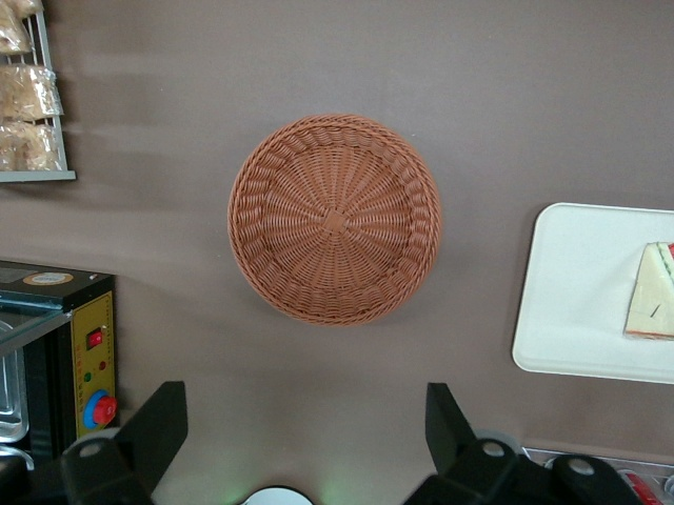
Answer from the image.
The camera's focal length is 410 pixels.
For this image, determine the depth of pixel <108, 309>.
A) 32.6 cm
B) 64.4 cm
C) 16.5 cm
B)
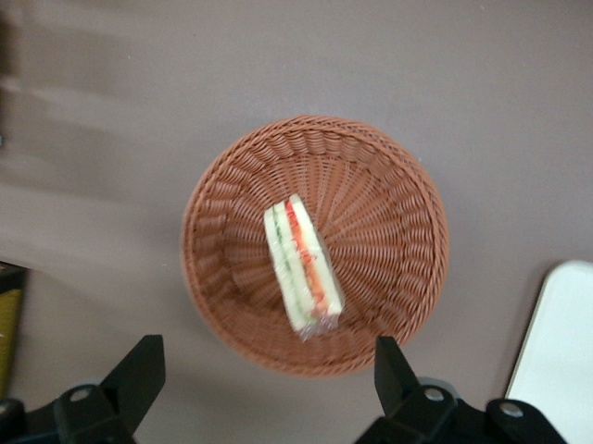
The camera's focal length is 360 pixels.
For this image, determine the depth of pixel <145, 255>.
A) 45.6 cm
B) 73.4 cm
A)
